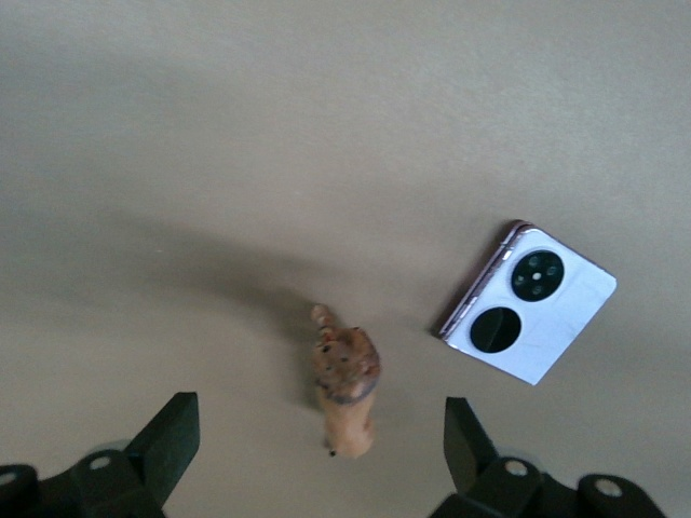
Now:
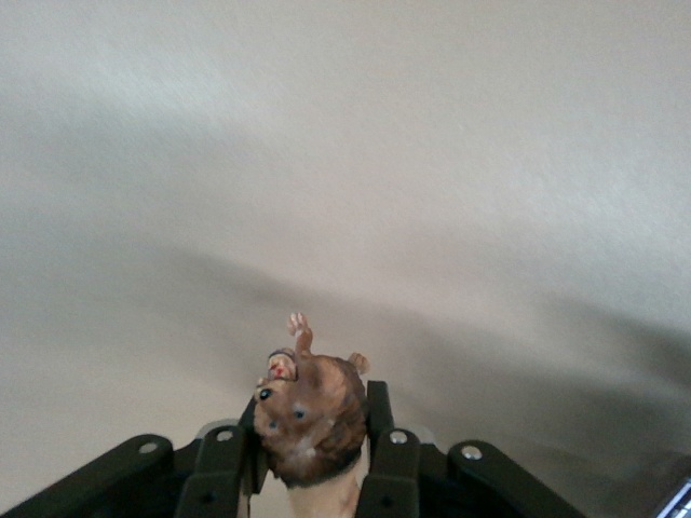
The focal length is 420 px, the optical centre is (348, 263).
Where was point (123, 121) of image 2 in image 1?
out of view
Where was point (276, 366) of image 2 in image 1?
moved
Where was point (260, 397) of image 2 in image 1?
on the gripper
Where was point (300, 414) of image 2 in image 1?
moved
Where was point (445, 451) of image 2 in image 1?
on the gripper
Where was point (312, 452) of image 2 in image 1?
moved
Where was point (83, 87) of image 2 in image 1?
out of view
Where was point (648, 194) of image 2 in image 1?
out of view
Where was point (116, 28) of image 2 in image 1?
out of view
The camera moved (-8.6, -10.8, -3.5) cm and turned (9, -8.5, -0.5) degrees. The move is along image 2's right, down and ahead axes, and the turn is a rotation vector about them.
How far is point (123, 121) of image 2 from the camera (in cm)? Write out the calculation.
In image 1: out of view, so can't triangulate
Depth ≈ 23.5 cm
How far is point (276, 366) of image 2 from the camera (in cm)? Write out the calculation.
In image 1: it moved, so can't triangulate
Depth ≈ 11.7 cm
